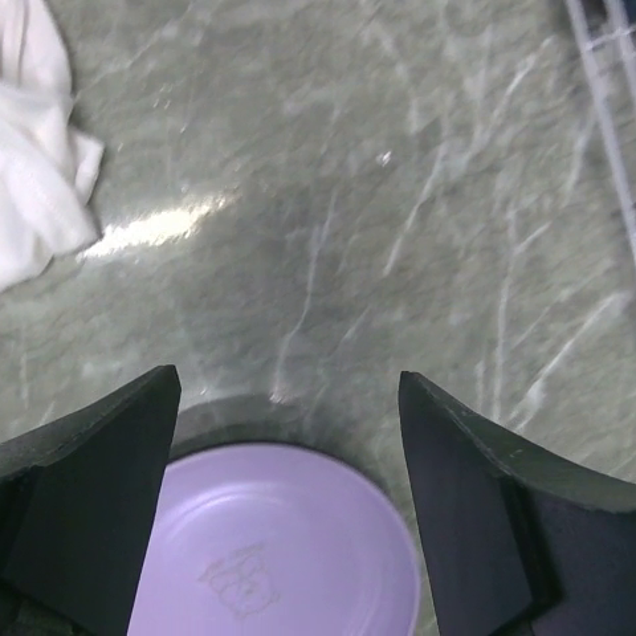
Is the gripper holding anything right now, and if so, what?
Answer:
Nothing that can be seen
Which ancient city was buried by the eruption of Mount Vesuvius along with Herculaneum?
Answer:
Pompeii
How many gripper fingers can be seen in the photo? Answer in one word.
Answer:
Two
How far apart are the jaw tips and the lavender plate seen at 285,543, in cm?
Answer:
20
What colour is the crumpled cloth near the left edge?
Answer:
The cloth is white.
